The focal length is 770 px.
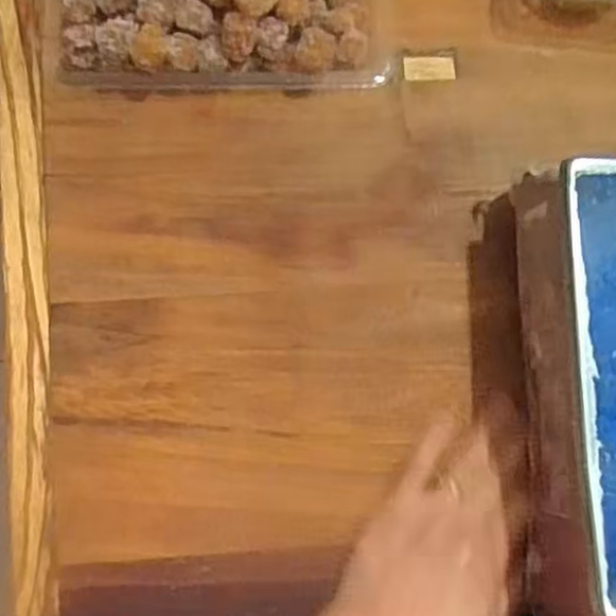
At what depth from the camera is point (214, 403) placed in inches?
18.64

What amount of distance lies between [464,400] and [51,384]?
9.99 inches

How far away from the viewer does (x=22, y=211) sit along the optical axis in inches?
18.62

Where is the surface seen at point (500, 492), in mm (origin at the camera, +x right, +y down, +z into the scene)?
(113, 108, 458)

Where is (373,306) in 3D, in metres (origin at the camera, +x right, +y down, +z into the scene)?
(0.041, -0.001, 0.484)

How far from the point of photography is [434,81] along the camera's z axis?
0.503m

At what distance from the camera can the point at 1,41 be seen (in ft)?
1.574

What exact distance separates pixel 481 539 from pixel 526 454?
0.182ft

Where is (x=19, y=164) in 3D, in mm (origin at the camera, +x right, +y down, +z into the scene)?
(-180, -89, 475)

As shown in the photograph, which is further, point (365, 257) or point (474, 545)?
point (365, 257)

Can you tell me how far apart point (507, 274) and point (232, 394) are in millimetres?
185

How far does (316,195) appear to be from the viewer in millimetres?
485

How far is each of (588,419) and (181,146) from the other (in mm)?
283

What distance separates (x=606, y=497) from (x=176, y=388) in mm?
247

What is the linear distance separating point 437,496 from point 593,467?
10.2cm

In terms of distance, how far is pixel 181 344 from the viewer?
1.556 feet

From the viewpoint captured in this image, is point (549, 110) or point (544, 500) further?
point (549, 110)

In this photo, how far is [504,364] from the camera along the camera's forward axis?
476 millimetres

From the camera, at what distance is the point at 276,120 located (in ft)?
1.600

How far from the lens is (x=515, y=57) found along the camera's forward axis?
0.509 meters
